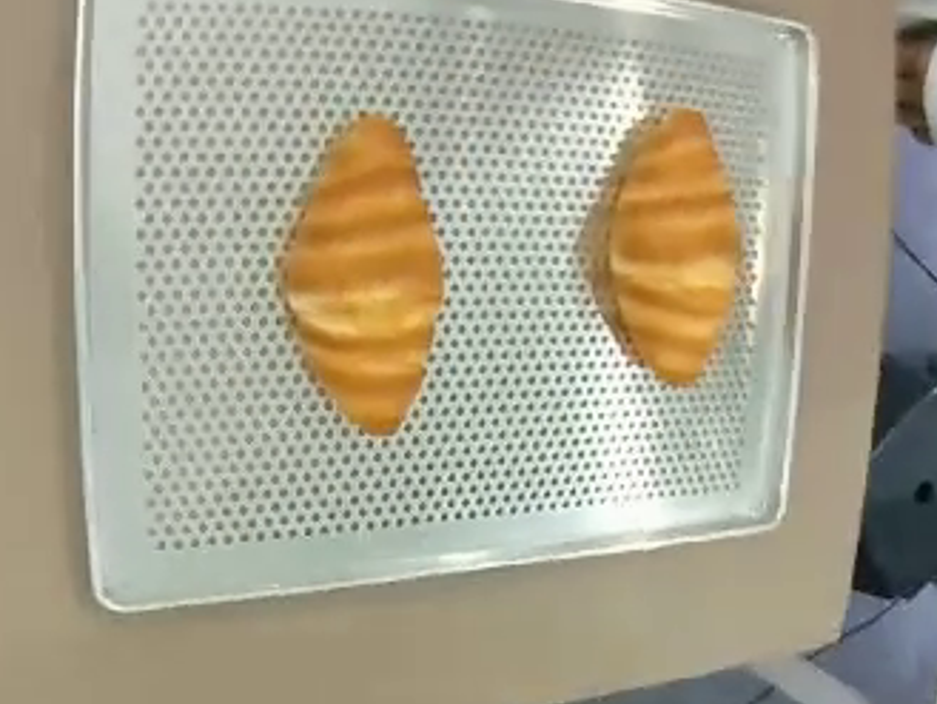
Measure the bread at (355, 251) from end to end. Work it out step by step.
True size ≈ 13.3 cm
Endpoints: (330, 150), (400, 427)
Apparent size = √((400 - 330)² + (427 - 150)²) = 286 px
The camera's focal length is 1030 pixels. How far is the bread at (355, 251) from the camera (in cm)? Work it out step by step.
Distance from the camera = focal length × true size / apparent size = 1030 × 13.3 / 286 = 47.9 cm
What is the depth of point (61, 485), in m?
0.458
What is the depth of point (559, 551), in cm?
56.2
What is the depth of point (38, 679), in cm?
47.5
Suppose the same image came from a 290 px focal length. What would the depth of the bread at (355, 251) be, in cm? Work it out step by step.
Distance from the camera = focal length × true size / apparent size = 290 × 13.3 / 286 = 13.5 cm
